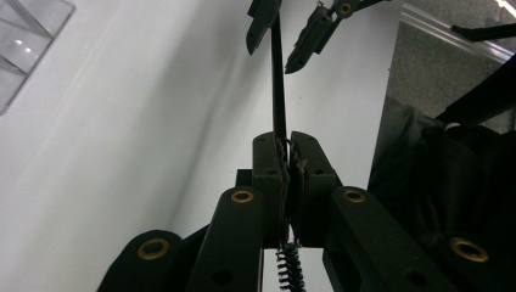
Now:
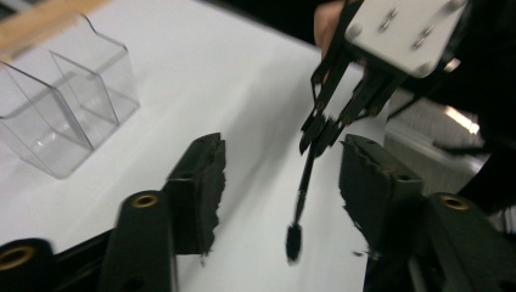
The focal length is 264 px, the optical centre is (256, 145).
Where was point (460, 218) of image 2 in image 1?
on the gripper
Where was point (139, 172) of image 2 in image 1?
[92, 97]
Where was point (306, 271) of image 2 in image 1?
hidden
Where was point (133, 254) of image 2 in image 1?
on the gripper
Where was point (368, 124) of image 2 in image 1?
[379, 5]
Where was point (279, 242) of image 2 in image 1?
hidden
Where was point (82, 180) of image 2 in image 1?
[23, 115]
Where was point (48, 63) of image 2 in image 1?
out of view
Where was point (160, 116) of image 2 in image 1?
[105, 20]
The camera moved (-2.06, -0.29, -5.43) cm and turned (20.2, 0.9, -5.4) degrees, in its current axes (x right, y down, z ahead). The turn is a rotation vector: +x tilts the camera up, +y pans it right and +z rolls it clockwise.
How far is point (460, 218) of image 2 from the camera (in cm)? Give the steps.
In image 1: it moves with the camera, so can't triangulate
Estimated depth ≈ 6.2 cm
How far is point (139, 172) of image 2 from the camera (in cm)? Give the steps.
In image 1: (92, 97)
Lens distortion: small
Corrected for the turn = (92, 97) rotated by (-20.2, -0.9, 5.4) degrees = (89, 175)
Disparity in x = 89 - 139 = -50 px
Pixels from centre = 89 - 256 = -167 px
Depth = (focal length · move right - pixels from centre · move ahead) / disparity = (264 · (-2.06) - (-167) · (-5.43)) / (-50) = (-543.84 - 906.81) / (-50) = -1450.65 / (-50) = 29.0 cm
